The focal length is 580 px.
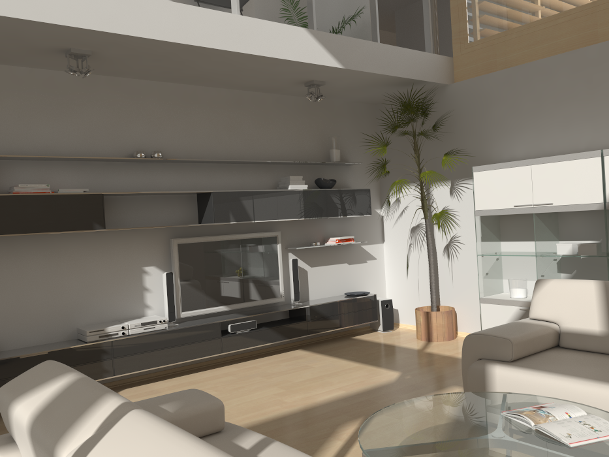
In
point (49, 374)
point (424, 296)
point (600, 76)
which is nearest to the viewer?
point (49, 374)

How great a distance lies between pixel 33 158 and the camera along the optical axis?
4551 mm

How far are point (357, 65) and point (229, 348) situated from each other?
2.89 metres

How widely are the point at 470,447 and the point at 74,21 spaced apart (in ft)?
11.3

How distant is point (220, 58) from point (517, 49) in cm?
295

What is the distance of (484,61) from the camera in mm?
5973

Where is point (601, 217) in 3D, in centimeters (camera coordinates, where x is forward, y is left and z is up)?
(504, -256, 9)

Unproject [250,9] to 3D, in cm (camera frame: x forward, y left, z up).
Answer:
(598, 56, 227)

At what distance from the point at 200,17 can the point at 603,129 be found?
3488mm

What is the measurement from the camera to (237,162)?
18.6 feet

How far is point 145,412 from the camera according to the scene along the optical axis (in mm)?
1548

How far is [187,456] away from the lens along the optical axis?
124 centimetres

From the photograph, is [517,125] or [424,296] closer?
[517,125]

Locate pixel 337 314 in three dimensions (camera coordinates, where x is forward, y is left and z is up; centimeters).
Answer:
(621, -36, -92)

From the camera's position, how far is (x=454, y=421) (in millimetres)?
2676

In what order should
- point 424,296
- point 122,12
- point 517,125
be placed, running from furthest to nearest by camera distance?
point 424,296 > point 517,125 > point 122,12

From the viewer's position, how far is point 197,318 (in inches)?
217

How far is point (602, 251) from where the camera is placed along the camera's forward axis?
505cm

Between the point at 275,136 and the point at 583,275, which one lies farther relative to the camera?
the point at 275,136

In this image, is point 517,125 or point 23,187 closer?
point 23,187

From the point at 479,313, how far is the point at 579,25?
2.91 metres

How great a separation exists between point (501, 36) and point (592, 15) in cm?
90

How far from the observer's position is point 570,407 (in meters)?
2.68
